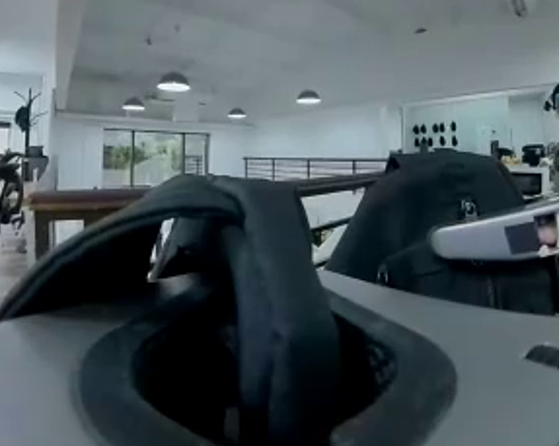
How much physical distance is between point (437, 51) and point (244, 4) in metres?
4.074

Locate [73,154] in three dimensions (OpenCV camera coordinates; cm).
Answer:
(-494.5, -133.5, 602.9)

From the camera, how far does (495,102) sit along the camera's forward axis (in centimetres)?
537.5

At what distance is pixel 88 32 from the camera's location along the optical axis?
4047 mm

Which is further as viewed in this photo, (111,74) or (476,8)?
(111,74)

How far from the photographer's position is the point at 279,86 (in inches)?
247.65

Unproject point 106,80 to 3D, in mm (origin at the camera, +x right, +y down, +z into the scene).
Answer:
(-4183, -3131, 5723)

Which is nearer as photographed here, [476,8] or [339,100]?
[476,8]

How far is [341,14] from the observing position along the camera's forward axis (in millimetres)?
4230

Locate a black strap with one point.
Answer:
[252,308]

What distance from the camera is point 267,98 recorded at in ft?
21.232

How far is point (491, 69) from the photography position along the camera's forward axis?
4.554 metres

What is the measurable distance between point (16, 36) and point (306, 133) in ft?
20.306

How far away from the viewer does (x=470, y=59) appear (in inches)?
183.94

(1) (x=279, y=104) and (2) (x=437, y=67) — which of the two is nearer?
(2) (x=437, y=67)

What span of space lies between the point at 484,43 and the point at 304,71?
3.902 meters

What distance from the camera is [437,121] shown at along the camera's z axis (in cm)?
623.1

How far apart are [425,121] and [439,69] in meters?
1.489
